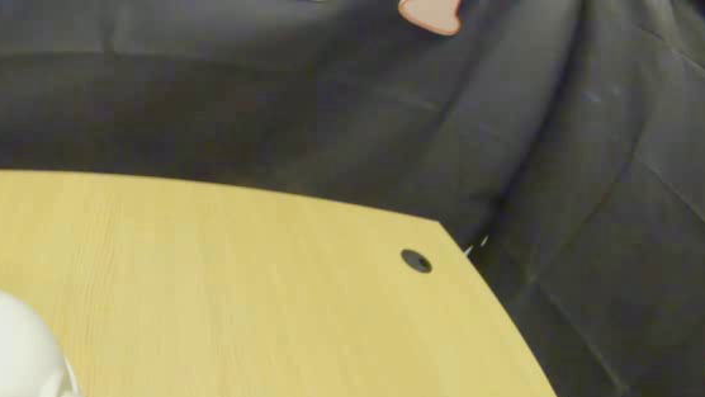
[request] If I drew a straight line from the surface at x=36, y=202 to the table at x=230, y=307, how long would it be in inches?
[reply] 13.6 inches.
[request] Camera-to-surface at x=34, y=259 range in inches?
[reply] 14.3 inches.
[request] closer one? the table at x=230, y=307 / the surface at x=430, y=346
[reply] The table at x=230, y=307.
